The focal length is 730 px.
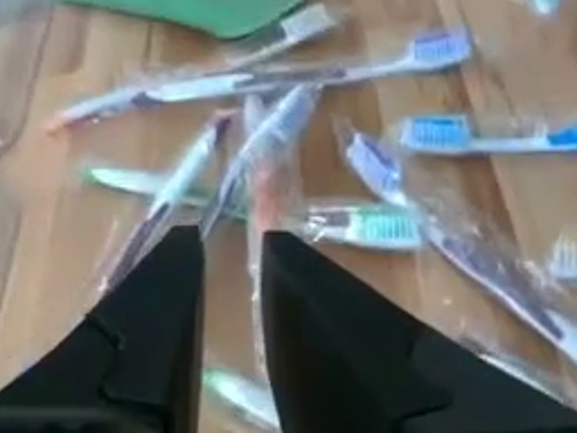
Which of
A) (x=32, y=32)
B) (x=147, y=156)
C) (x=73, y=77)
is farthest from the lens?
(x=32, y=32)

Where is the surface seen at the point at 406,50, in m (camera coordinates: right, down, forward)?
(0.064, -0.091, 0.410)

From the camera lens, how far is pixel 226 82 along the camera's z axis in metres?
0.404

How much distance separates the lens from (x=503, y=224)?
331mm

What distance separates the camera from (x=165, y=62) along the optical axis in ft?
1.458

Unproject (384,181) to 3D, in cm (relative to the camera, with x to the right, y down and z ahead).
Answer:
(4.2, -1.7, 34.5)

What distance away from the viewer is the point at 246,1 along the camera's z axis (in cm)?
45.2

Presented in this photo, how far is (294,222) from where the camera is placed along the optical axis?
13.65 inches

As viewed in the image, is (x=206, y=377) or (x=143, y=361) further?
(x=206, y=377)

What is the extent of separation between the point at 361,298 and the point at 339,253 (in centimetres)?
24.9

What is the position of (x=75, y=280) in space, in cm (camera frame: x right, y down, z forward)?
(-10.5, 3.2, 35.1)

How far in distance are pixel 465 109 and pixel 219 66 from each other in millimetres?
142

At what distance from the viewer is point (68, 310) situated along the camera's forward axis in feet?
1.119

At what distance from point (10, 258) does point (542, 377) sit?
0.250 meters

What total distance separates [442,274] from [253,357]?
8.6cm

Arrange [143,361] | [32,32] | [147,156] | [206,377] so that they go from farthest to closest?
1. [32,32]
2. [147,156]
3. [206,377]
4. [143,361]

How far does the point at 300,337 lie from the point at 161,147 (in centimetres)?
32.6

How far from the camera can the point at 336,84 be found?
0.403 metres

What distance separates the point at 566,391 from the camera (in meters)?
0.283

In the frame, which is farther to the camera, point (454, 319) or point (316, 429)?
point (454, 319)

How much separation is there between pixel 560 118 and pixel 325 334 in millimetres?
317

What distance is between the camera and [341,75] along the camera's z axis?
1.325 feet

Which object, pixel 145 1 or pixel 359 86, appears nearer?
pixel 359 86
